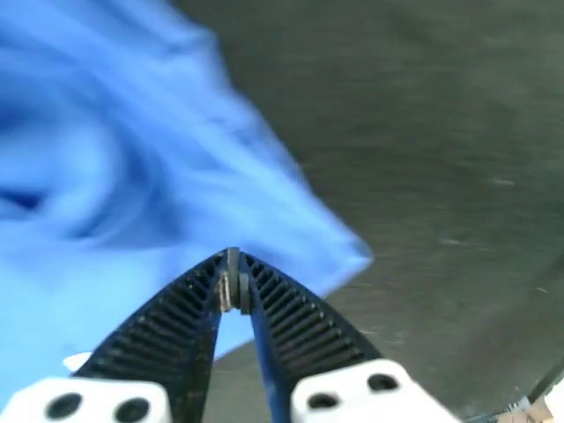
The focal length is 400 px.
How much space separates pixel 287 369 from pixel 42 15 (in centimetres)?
10.8

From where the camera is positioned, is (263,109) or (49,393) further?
(263,109)

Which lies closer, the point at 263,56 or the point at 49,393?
the point at 49,393

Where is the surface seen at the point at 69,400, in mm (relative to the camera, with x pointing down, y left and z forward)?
(34, 36, 71)

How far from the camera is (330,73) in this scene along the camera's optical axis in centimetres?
12.1

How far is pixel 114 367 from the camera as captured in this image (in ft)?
0.27

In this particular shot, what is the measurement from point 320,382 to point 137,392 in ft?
0.11

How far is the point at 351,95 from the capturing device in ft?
0.41

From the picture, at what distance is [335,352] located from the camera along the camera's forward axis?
0.291ft

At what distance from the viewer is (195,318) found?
0.321ft

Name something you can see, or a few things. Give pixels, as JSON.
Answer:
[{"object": "blue shirt", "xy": [131, 175]}]

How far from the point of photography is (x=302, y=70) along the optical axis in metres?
0.12

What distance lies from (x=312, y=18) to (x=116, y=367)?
99 millimetres

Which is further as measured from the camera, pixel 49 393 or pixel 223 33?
pixel 223 33

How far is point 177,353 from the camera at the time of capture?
86 mm

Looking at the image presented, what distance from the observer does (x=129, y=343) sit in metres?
0.09

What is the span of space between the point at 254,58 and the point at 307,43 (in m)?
0.02

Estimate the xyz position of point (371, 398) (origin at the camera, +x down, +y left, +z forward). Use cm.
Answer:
(3.5, -1.8, 7.4)
